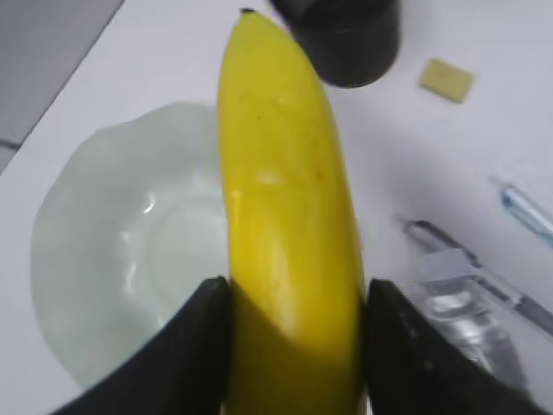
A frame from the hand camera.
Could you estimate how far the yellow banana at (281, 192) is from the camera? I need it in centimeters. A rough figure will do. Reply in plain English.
In this image, the depth of the yellow banana at (281, 192) is roughly 11cm.
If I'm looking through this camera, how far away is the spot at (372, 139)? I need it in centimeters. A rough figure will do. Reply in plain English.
The distance from the camera to the spot at (372, 139) is 36cm.
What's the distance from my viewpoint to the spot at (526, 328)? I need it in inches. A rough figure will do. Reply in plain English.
From where the picture was taken, the spot at (526, 328) is about 13in away.
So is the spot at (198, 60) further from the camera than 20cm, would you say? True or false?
true
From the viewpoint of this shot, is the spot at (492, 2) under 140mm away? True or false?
false
